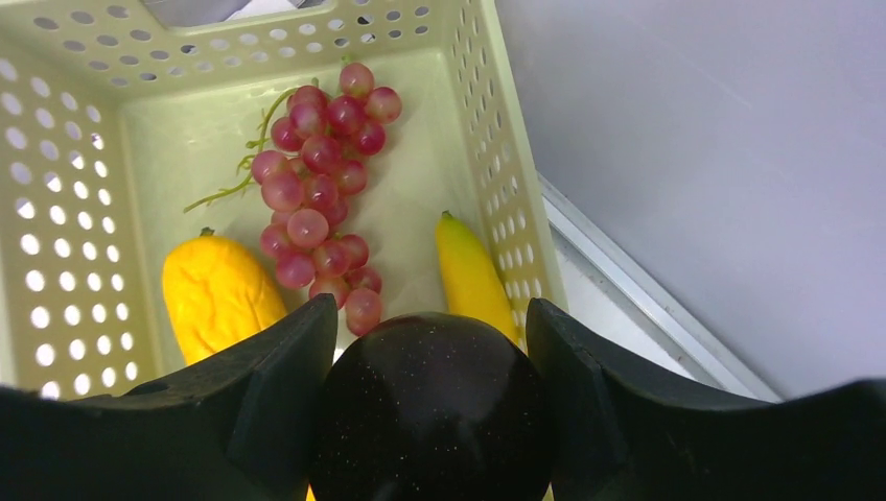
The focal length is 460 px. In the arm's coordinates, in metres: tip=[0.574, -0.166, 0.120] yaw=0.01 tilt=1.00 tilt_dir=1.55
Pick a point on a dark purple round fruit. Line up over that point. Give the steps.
Dark purple round fruit: at (428, 418)
Where the gripper would land: (430, 305)
Error right in the image ≈ -0.003 m
Error up in the image ≈ -0.023 m
Image right, in the arm's axes = (cos(yaw), sin(yaw)) = (cos(0.01), sin(0.01)) = (1.000, 0.010)
Image up, in the arm's axes = (-sin(yaw), cos(yaw)) = (-0.010, 1.000)
Move = error right × image right + error up × image up = -0.003 × (1.000, 0.010) + (-0.023) × (-0.010, 1.000) = (-0.003, -0.023) m
Goal = tip + move = (0.574, -0.166) + (-0.003, -0.023) = (0.571, -0.189) m
Length of the move = √((-0.003)² + (-0.023)²) = 0.023 m
Lined up before the move (within 0.02 m)? 0.023 ≥ 0.02, so no
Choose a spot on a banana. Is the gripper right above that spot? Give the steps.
Banana: at (470, 277)
Where the gripper would land: (430, 305)
Error right in the image ≈ 0.022 m
Error up in the image ≈ 0.014 m
Image right, in the arm's axes = (cos(yaw), sin(yaw)) = (cos(0.01), sin(0.01)) = (1.000, 0.010)
Image up, in the arm's axes = (-sin(yaw), cos(yaw)) = (-0.010, 1.000)
Move = error right × image right + error up × image up = 0.022 × (1.000, 0.010) + 0.014 × (-0.010, 1.000) = (0.022, 0.014) m
Goal = tip + move = (0.574, -0.166) + (0.022, 0.014) = (0.596, -0.152) m
Length of the move = √(0.022² + 0.014²) = 0.026 m
Lined up (within 0.02 m)? 0.026 ≥ 0.02, so no
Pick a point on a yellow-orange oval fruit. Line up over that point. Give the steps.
Yellow-orange oval fruit: at (220, 292)
Where the gripper would land: (430, 305)
Error right in the image ≈ -0.093 m
Error up in the image ≈ 0.005 m
Image right, in the arm's axes = (cos(yaw), sin(yaw)) = (cos(0.01), sin(0.01)) = (1.000, 0.010)
Image up, in the arm's axes = (-sin(yaw), cos(yaw)) = (-0.010, 1.000)
Move = error right × image right + error up × image up = -0.093 × (1.000, 0.010) + 0.005 × (-0.010, 1.000) = (-0.093, 0.004) m
Goal = tip + move = (0.574, -0.166) + (-0.093, 0.004) = (0.481, -0.162) m
Length of the move = √((-0.093)² + 0.004²) = 0.093 m
Lined up before the move (within 0.02 m)? 0.093 ≥ 0.02, so no
